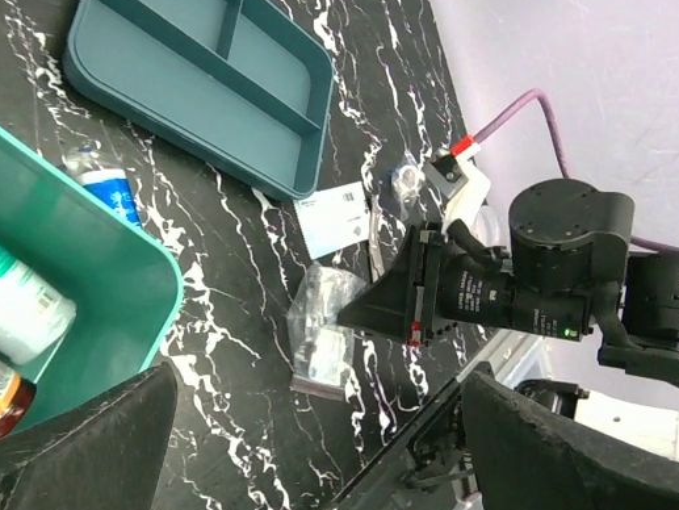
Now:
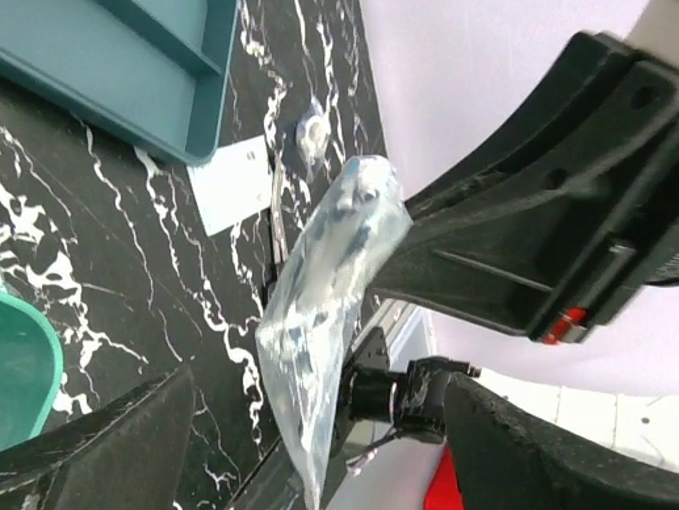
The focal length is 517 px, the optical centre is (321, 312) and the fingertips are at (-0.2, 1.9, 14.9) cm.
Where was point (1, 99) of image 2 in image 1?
[160, 153]
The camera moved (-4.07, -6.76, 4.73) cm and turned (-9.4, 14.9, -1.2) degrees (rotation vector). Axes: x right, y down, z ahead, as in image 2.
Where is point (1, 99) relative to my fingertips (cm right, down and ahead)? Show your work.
In image 1: (160, 153)
Lens distortion: small
With the camera's turn undone = (160, 153) rotated by (9.4, -14.9, 1.2) degrees = (-19, 19)
Shift in y = 19 − 99 = -80 px
Pixels from centre = 19 − 312 = -293 px
Depth = (focal length × move down − pixels from centre × move ahead) ÷ shift = (517 × (-6.76) − (-293) × 4.73) ÷ (-80) = (-3494.92 − (-1385.89)) ÷ (-80) = -2109.03 ÷ (-80) = 26.4 cm
Right of the camera ≈ -16.6 cm
Down from the camera ≈ -11.1 cm
From the fingertips = (right, down, depth) − fingertips = (-16.6, -11.1, 26.4) − (-0.2, 1.9, 14.9) = (-16.4, -13.0, 11.5) cm
Between the fingers? no
